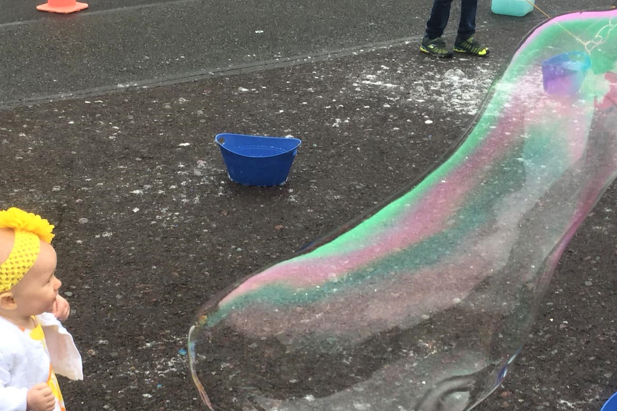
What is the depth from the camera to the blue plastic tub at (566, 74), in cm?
295.9
